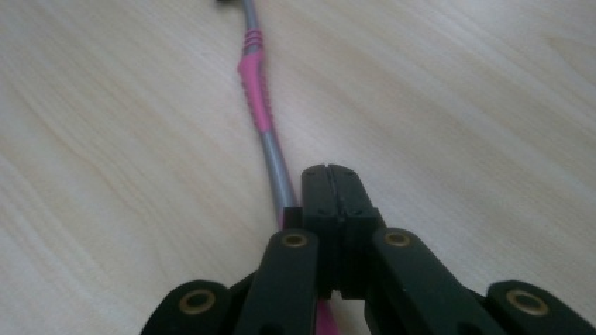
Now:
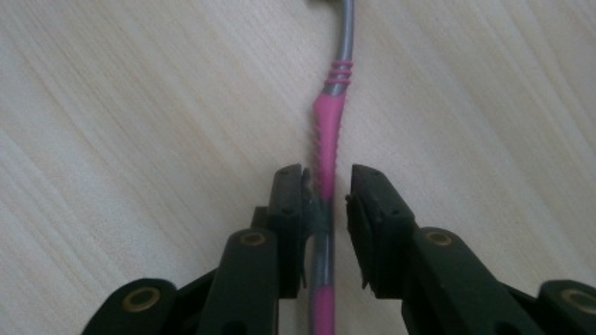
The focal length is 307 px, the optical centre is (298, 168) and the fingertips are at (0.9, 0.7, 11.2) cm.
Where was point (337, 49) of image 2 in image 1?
[246, 25]
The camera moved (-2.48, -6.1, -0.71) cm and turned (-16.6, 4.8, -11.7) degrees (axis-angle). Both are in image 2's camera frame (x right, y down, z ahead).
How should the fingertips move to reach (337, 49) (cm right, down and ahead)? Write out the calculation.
Match in image 1: (246, 25)
Lens distortion: small
With the camera's turn undone = (246, 25) rotated by (16.6, -4.8, 11.7) degrees = (253, -121)
Shift in y = -121 - 49 = -170 px
Pixels from centre = -121 - 168 = -289 px
Depth = (focal length * move down - pixels from centre * move ahead) / shift = (307 * (-6.1) - (-289) * (-0.71)) / (-170) = (-1872.7 - 205.19) / (-170) = -2077.89 / (-170) = 12.2 cm
Right of the camera = (x - centre x) * depth / focal length = (337 - 298) * 12.2 / 307 = 1.5 cm
Down from the camera = (y - centre y) * depth / focal length = (49 - 168) * 12.2 / 307 = -4.7 cm
From the fingertips = (right, down, depth) - fingertips = (1.5, -4.7, 12.2) - (0.9, 0.7, 11.2) = (0.6, -5.4, 1.0) cm
Between the fingers? no
